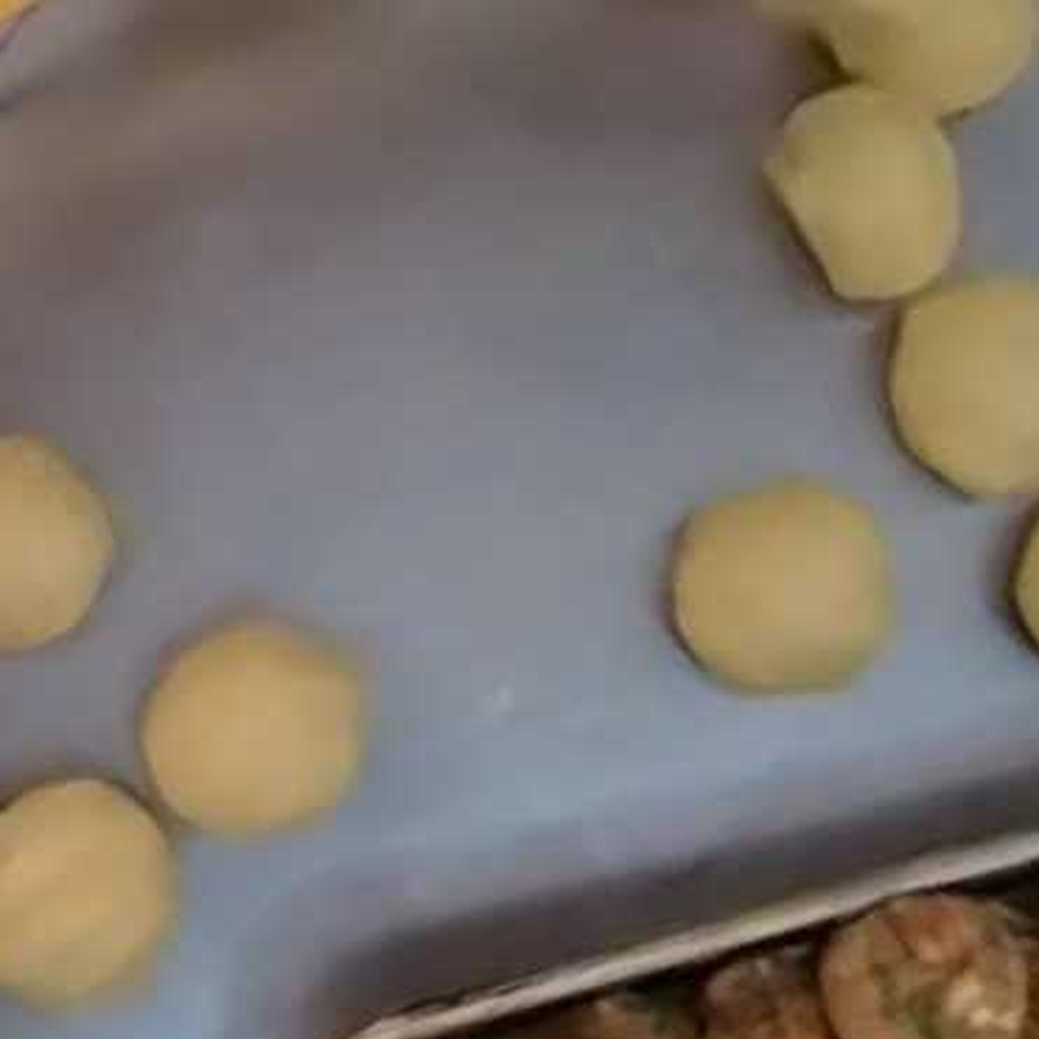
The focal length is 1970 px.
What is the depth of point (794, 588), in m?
0.50
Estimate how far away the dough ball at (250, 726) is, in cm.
51.7
